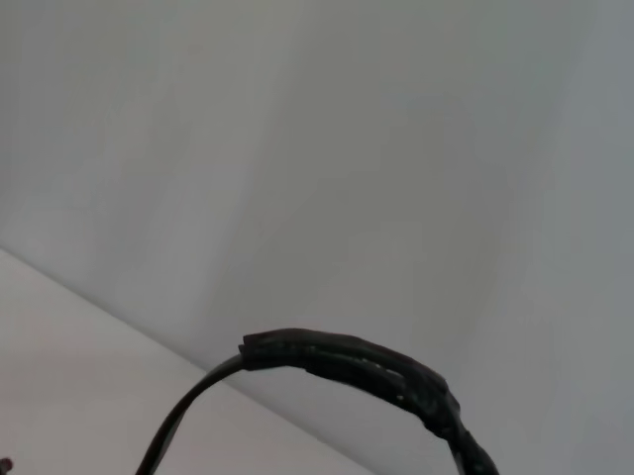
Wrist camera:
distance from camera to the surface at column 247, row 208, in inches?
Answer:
I'd estimate 23.4 inches.
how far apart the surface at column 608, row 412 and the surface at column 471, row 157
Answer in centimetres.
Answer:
Around 21.1 centimetres.
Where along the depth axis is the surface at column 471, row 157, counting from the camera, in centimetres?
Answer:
48.0 centimetres or so.
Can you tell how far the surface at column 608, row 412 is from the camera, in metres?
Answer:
The depth is 0.421 metres.
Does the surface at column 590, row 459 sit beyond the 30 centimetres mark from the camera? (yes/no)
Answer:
Yes
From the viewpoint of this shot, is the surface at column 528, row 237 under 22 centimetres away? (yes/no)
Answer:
No
